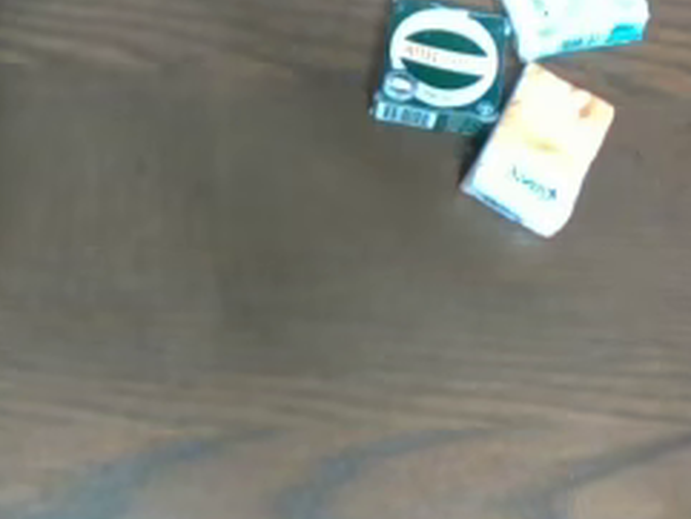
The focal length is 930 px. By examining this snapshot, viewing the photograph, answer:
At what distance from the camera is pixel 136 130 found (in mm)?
472

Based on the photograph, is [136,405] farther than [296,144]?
No

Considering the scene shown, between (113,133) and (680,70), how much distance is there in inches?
12.21

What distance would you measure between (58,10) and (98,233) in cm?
12.6

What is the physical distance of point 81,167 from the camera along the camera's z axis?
46.4cm

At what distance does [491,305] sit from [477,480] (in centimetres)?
8.4

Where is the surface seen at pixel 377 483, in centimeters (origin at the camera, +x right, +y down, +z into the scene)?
(1.5, 10.2, 43.3)

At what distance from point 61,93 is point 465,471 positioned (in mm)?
273

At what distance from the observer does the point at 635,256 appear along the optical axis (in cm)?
47.5

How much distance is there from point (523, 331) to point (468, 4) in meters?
0.186

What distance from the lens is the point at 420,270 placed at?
0.464 metres

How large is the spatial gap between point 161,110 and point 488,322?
0.644ft

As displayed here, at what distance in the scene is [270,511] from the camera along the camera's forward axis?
425 mm

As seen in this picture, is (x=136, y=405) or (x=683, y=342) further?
(x=683, y=342)

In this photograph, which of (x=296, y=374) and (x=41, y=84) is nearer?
(x=296, y=374)

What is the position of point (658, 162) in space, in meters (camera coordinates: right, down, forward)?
(0.169, -0.053, 0.492)

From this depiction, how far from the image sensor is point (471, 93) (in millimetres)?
467

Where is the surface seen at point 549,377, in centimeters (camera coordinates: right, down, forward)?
(10.0, 5.7, 45.4)

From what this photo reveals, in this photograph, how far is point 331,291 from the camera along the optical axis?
0.457 meters

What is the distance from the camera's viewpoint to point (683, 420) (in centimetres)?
45.3

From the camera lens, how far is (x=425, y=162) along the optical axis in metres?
0.480
